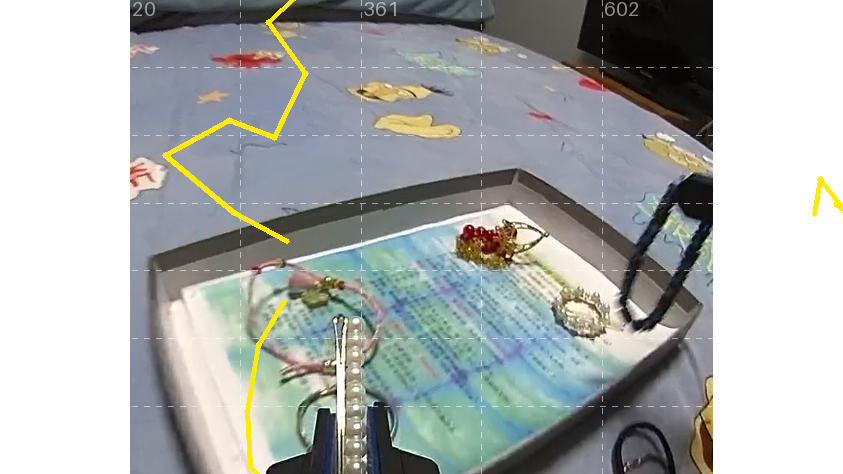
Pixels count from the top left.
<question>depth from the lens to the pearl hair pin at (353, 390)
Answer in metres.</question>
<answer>0.124</answer>
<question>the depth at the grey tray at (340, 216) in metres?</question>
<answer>0.304</answer>
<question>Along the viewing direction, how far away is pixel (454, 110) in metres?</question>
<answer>0.608</answer>
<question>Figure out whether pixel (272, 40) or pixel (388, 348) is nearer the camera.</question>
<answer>pixel (388, 348)</answer>
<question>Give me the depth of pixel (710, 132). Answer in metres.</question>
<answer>1.326</answer>
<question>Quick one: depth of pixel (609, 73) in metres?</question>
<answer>1.658</answer>
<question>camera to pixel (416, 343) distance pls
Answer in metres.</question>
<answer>0.250</answer>
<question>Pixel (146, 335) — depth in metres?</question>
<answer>0.221</answer>
